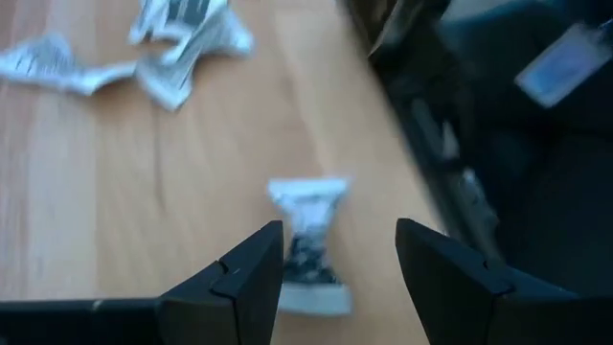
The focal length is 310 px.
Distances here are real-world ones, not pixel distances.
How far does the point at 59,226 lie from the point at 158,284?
0.046m

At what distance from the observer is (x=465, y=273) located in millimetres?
67

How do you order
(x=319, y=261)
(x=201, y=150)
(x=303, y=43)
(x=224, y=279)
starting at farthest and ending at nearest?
(x=303, y=43)
(x=201, y=150)
(x=319, y=261)
(x=224, y=279)

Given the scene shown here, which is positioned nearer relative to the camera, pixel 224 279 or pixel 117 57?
pixel 224 279

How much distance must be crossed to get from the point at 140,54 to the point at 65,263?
10.4cm

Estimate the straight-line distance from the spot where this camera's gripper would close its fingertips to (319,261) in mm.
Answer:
14

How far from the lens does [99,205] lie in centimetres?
12.3

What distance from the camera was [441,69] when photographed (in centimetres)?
13.2

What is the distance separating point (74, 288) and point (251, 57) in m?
0.128

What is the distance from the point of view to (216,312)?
5.0cm

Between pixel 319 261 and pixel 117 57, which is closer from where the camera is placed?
pixel 319 261

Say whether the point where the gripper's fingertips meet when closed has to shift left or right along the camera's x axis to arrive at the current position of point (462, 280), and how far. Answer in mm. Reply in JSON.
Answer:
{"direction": "right", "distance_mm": 24}

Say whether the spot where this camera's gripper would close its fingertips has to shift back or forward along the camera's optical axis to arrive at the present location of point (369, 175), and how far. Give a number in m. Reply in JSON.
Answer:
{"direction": "forward", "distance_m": 0.032}

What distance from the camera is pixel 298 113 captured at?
15.2 centimetres

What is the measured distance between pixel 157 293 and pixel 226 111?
0.273 ft

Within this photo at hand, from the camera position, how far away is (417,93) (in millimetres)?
152

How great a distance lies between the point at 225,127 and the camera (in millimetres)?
144

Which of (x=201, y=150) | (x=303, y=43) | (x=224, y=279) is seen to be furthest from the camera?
(x=303, y=43)

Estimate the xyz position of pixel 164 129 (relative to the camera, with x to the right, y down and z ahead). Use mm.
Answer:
(-66, -21, 141)

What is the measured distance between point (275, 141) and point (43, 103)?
10.6 centimetres

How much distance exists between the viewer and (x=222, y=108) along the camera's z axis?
0.148m

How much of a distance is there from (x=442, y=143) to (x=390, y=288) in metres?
0.076

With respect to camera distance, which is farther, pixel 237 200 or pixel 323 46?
pixel 323 46

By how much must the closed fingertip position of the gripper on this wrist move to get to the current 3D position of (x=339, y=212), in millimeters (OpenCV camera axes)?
(3, -3, 23)

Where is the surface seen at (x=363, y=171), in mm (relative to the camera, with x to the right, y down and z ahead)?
(25, -2, 142)

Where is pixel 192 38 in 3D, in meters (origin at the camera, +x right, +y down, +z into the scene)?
(-0.059, -0.069, 0.156)

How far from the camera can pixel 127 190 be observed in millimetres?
127
